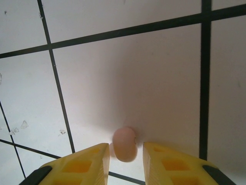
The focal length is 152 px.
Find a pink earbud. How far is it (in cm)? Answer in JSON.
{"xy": [125, 144], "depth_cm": 9.3}
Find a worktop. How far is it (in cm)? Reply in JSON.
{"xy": [153, 77], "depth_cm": 8.2}
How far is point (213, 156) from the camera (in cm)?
7.9
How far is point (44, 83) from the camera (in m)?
0.124
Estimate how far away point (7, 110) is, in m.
0.164
